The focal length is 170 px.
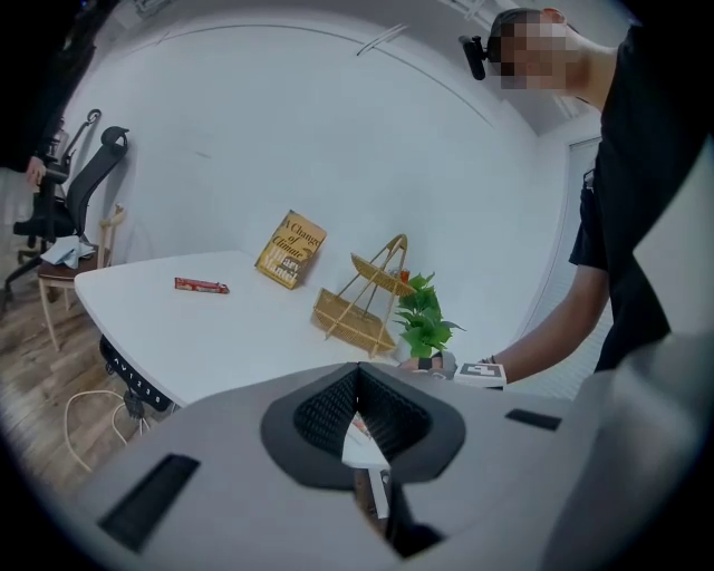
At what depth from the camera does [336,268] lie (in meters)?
0.707

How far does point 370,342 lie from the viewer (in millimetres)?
434

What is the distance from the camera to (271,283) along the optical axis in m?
0.525

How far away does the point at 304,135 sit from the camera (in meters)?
0.590

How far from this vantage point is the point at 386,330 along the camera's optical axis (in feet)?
1.736

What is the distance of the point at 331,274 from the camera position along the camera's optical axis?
708mm

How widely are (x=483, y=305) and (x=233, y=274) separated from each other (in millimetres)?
1130

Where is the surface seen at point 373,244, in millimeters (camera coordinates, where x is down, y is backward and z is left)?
(-162, -705, -72)

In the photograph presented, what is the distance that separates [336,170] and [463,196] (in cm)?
62.0

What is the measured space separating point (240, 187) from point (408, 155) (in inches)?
30.39

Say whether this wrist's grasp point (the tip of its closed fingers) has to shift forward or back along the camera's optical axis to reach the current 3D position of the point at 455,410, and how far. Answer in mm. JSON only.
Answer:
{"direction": "back", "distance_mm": 64}

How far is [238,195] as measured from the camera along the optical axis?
0.606 m

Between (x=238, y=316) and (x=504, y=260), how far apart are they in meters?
1.198

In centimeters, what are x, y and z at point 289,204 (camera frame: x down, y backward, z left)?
(-32.8, -64.2, 27.9)

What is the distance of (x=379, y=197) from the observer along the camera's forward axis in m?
0.673

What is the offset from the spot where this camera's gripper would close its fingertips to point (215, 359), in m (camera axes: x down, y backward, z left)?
(0.054, -0.073, 0.203)

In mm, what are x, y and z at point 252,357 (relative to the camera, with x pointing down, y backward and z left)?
(118, -230, 164)

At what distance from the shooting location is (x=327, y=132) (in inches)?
23.55

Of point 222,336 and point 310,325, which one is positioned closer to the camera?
point 222,336

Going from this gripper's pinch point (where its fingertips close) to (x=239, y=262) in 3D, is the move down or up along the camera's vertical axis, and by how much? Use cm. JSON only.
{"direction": "up", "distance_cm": 12.4}

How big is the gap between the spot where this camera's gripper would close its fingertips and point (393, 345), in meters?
0.380

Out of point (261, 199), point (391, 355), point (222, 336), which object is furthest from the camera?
point (261, 199)

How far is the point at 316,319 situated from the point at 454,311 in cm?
69.6

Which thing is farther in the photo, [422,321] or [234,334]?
[422,321]

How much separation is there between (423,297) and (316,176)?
63.9cm

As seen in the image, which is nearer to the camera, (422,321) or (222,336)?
(222,336)

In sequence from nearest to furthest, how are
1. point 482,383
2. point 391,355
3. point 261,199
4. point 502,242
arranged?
1. point 482,383
2. point 391,355
3. point 261,199
4. point 502,242
